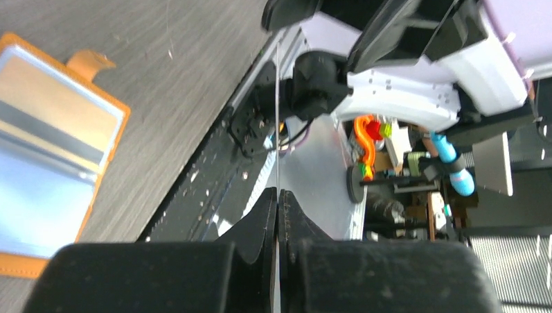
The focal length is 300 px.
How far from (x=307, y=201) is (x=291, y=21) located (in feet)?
1.547

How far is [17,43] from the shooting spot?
0.223 meters

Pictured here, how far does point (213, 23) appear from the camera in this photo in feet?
1.419

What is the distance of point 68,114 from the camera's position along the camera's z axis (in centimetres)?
24.1

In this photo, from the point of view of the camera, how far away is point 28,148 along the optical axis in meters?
0.216

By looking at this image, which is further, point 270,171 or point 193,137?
point 270,171

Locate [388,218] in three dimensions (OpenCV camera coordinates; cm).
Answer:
(128.7, 71.0, 337.5)

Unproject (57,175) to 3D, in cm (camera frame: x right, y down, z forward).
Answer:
(-16.7, 1.5, 22.9)

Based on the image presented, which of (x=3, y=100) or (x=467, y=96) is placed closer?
(x=3, y=100)

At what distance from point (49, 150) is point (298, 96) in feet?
0.926

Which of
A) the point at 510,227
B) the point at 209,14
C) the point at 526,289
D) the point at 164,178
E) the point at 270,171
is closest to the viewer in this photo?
the point at 164,178

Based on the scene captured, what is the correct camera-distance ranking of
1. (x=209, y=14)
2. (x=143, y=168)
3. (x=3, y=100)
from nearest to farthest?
1. (x=3, y=100)
2. (x=143, y=168)
3. (x=209, y=14)

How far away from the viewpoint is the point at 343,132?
861 mm

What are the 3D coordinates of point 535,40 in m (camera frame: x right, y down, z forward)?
(0.536, -0.238, 0.600)

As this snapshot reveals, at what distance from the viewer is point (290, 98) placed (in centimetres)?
44.3

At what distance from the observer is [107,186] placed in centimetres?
27.0

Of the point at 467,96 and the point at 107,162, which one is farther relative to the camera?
the point at 467,96

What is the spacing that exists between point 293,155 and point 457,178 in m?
0.431

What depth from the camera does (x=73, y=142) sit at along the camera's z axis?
24.2 centimetres

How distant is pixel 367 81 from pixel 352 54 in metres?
0.307

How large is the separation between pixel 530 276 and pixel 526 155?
5.133 feet

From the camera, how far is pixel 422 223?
10.820ft

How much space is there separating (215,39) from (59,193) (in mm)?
292
